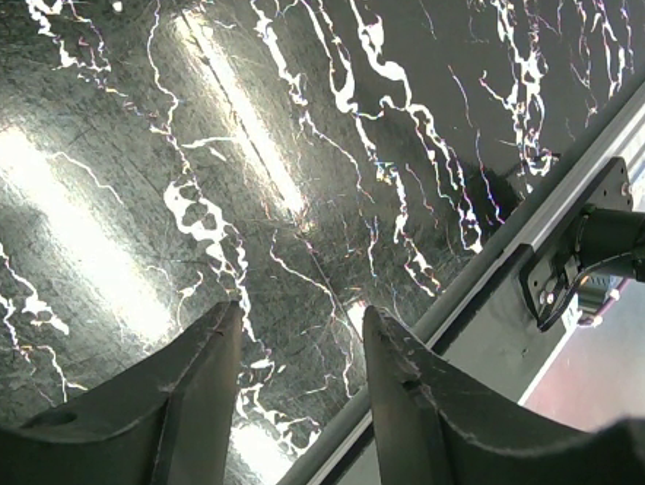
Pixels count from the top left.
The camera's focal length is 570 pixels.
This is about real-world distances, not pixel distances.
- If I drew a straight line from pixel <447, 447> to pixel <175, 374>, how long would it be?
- The straight-line distance between pixel <447, 447> and pixel <175, 374> is 4.8 cm.
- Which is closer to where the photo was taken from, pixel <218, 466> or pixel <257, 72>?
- Comparing how far pixel <218, 466> and pixel <257, 72> are from the camera, the nearer is pixel <218, 466>.
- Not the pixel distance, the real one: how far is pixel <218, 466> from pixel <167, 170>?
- A straight line from pixel <218, 466> to pixel <167, 170> would be 21.2 cm long.
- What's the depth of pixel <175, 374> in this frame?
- Pixel <175, 374> appears at a camera distance of 9.3 cm.
